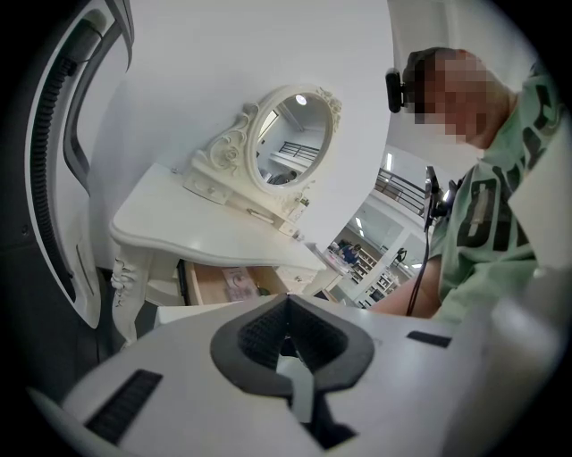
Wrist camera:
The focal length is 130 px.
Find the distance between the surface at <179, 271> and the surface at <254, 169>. around 21.1 inches
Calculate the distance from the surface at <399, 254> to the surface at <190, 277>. around 165.9 inches
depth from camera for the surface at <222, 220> around 16.2 inches
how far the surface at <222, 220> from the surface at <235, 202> around 8.7 inches
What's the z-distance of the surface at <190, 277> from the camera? around 9.2 inches
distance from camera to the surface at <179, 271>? around 10.1 inches
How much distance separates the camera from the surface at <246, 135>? around 19.6 inches
